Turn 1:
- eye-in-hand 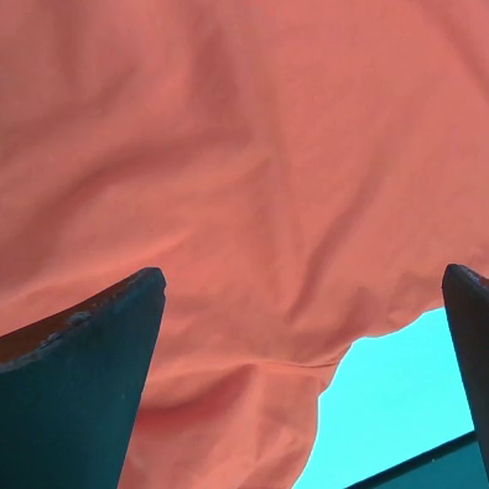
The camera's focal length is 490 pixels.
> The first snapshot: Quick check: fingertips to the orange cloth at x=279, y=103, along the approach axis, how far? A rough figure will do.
130 mm.
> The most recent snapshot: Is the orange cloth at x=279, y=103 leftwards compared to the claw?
Yes.
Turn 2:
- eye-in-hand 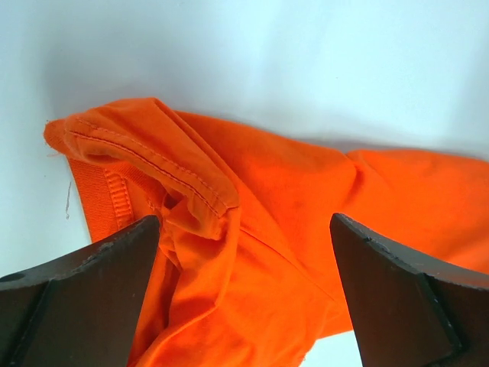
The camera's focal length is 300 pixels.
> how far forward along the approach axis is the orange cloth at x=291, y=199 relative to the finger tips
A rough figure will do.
45 mm.
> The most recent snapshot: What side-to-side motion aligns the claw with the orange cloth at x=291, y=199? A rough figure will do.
Right by 33 mm.
